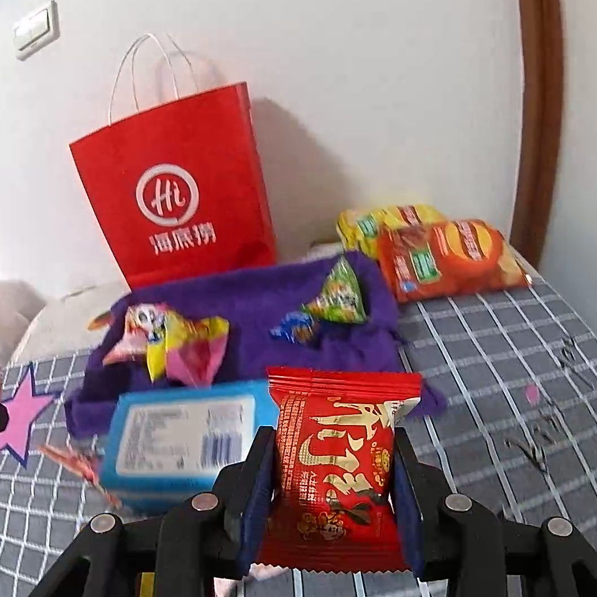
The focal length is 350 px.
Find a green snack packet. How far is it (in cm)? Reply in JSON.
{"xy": [339, 302], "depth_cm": 34.7}
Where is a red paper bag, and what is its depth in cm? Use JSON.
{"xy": [173, 175], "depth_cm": 34.6}
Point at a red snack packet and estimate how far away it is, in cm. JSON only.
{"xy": [332, 515], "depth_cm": 9.4}
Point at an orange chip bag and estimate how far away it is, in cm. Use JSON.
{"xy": [454, 256], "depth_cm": 39.7}
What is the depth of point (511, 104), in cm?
42.9
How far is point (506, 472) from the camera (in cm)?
24.5
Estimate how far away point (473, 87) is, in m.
0.411
